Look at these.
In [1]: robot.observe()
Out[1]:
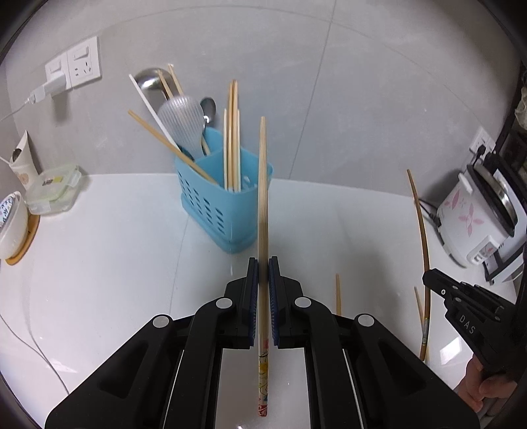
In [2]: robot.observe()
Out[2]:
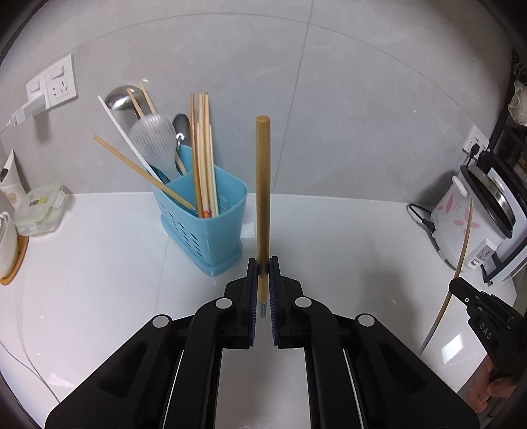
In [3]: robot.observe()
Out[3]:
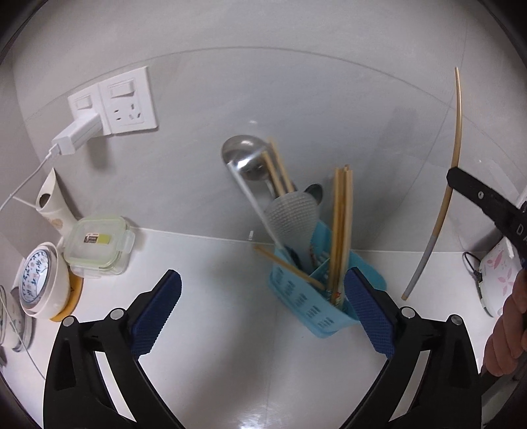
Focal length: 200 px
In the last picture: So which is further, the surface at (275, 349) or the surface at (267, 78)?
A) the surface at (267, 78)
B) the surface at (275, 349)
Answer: B
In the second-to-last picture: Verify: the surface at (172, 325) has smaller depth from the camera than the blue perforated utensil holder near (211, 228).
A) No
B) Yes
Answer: B
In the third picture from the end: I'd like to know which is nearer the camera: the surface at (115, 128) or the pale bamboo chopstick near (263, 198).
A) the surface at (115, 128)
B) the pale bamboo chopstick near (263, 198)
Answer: B
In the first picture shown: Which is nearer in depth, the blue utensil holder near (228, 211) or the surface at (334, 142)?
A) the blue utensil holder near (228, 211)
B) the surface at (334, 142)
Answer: A
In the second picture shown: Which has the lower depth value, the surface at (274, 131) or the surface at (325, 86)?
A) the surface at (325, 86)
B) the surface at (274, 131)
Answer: A
